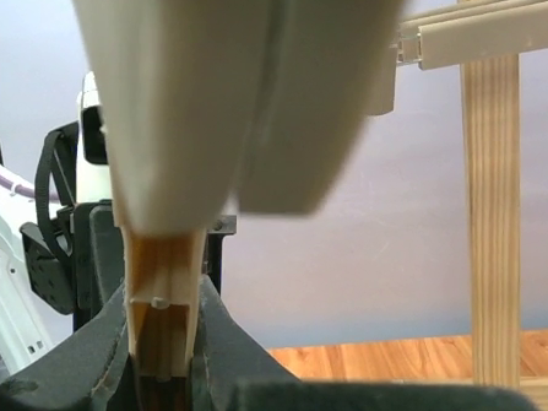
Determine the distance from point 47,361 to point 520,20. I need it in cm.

roughly 36.9 cm

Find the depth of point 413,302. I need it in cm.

roughly 86.2 cm

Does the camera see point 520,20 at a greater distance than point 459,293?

no

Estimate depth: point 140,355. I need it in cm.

roughly 9.1 cm

